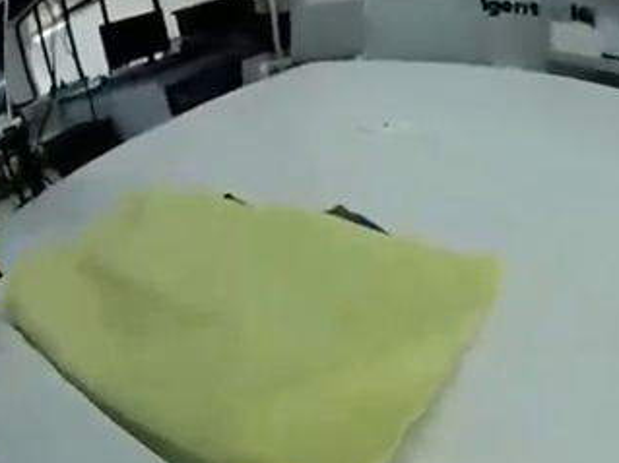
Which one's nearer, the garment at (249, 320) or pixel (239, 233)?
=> The garment at (249, 320) is the nearer one.
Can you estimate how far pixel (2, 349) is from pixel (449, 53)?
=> My estimate is 161.8 centimetres.
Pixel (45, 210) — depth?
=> The depth is 51.1 centimetres.
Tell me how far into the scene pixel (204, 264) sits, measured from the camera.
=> Approximately 28.8 centimetres.
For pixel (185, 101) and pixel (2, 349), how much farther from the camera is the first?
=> by 195.9 centimetres
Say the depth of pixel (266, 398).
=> 18.4 centimetres from the camera.
